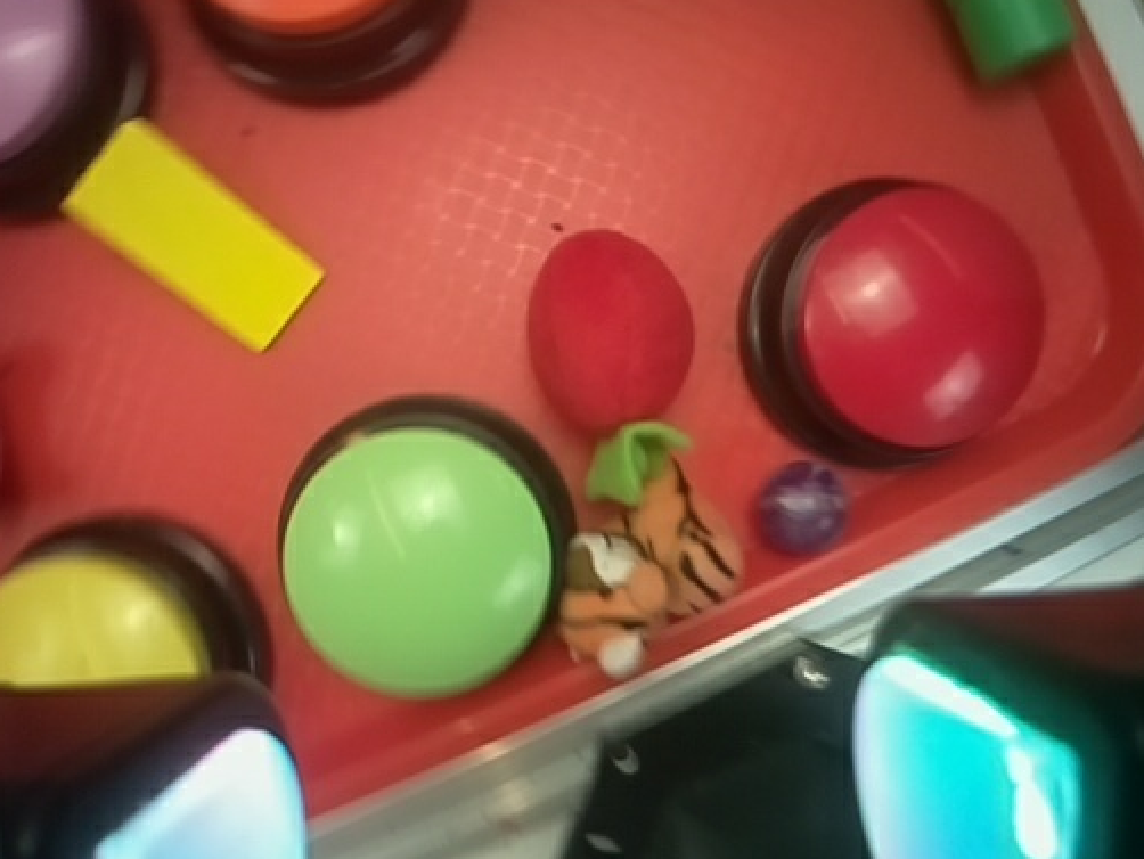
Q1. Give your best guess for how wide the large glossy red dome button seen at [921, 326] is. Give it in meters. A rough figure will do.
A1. roughly 0.07 m

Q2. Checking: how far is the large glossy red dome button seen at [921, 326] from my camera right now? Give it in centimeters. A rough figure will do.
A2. I'd estimate 20 cm.

